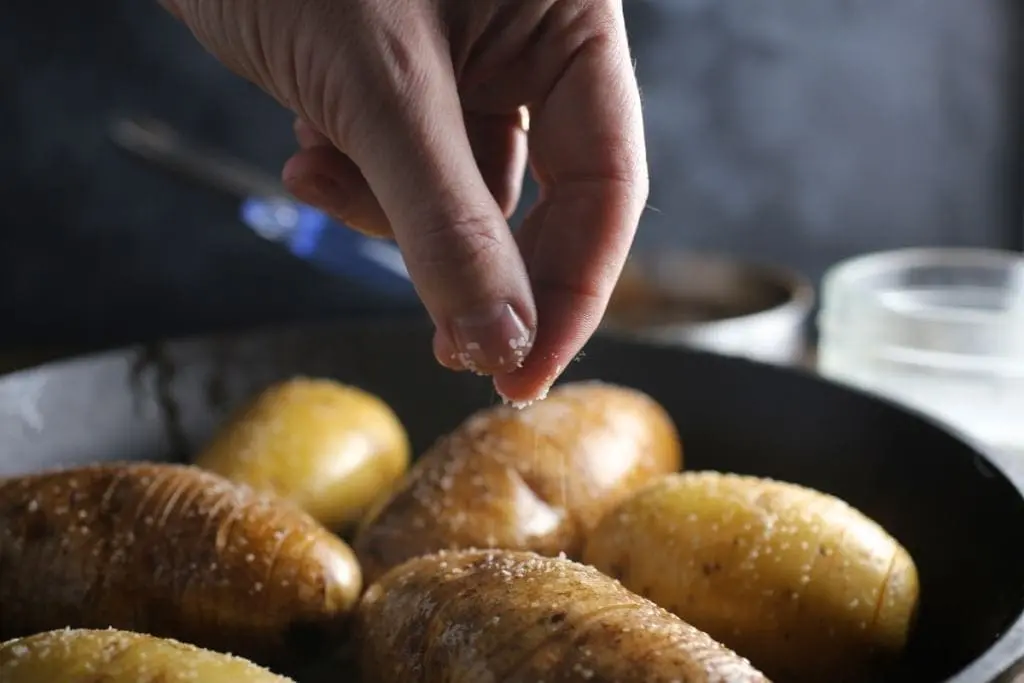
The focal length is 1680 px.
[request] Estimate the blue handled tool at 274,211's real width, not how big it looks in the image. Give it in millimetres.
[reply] Close to 18 mm.
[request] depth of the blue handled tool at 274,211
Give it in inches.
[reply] 23.2 in.
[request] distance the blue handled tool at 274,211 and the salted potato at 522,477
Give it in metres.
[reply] I get 0.218 m.
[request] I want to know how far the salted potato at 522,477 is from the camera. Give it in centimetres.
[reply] The salted potato at 522,477 sits about 40.5 cm away.
